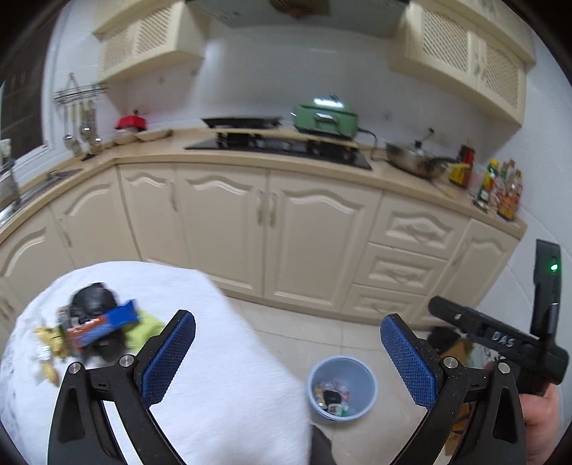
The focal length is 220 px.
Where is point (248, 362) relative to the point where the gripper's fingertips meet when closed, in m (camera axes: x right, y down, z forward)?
(-0.044, 0.094, 0.109)

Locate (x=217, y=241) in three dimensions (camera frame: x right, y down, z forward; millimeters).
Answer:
(-314, -41, 993)

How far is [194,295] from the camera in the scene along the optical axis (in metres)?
0.315

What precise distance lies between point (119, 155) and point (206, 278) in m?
1.050

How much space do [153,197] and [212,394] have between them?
98.1 centimetres

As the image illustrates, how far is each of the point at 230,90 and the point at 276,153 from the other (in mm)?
727

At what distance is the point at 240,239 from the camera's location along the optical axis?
962 mm

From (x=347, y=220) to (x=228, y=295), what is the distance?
745mm

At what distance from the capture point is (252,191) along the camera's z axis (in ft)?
2.695

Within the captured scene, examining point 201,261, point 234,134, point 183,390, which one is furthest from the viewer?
point 201,261

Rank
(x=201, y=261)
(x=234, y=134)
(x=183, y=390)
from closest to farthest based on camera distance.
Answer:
1. (x=183, y=390)
2. (x=234, y=134)
3. (x=201, y=261)

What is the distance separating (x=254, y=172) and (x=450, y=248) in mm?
843

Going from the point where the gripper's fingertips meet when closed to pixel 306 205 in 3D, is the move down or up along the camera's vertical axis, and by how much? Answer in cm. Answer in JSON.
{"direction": "up", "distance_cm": 19.8}

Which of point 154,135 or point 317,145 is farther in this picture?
point 154,135

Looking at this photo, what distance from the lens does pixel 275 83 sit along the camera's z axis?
102.9 centimetres

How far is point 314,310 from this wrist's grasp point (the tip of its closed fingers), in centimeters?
105.2

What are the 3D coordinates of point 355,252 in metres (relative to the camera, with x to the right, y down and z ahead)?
(0.273, 0.006, 0.888)

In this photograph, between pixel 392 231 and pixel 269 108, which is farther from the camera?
pixel 269 108

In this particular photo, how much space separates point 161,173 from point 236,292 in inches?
27.53

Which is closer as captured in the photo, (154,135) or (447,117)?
(447,117)

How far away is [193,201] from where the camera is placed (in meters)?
0.891

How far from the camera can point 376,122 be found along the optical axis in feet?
3.490

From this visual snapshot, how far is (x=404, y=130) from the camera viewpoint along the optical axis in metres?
1.050

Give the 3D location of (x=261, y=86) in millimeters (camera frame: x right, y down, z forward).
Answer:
(-145, -930, 1046)

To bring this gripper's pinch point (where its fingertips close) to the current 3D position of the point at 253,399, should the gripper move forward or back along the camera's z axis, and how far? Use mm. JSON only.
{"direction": "forward", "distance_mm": 73}

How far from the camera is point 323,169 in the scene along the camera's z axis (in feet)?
2.352

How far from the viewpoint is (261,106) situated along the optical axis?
111.6 cm
